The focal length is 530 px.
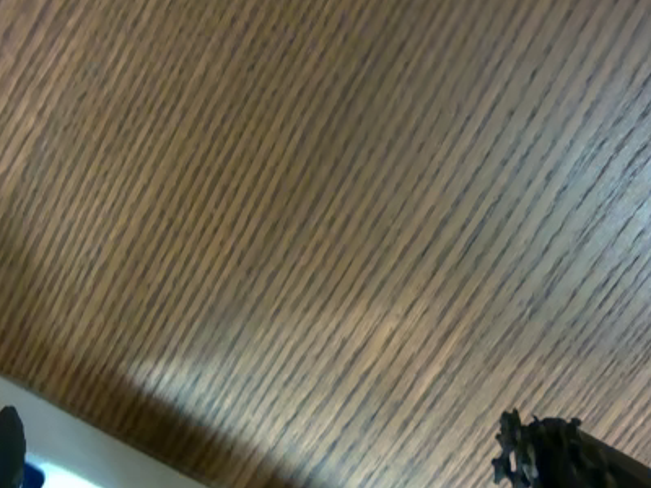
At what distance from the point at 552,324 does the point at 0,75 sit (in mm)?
129

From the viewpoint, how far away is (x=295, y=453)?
12.0cm

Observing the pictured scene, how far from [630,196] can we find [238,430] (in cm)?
10.0

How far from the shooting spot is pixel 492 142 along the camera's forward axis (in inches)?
4.48

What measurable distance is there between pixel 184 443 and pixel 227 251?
1.79 inches

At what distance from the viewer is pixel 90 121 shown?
0.10 m

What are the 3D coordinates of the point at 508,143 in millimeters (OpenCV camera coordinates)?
(38, -21, 114)

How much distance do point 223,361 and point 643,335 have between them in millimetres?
94

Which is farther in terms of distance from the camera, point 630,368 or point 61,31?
point 630,368

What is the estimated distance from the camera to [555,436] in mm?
91

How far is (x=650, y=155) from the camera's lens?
0.12m

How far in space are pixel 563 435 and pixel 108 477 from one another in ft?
0.28

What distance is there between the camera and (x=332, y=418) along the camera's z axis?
0.12 m

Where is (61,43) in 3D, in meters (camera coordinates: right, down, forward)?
(-0.054, -0.041, 0.103)

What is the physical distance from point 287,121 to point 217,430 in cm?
7.0

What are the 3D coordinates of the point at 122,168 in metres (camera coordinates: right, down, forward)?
(-0.042, -0.016, 0.107)

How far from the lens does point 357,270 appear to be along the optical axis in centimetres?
11.5

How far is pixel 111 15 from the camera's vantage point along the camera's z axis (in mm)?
103

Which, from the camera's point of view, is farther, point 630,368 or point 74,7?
point 630,368

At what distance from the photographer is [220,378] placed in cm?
11.6
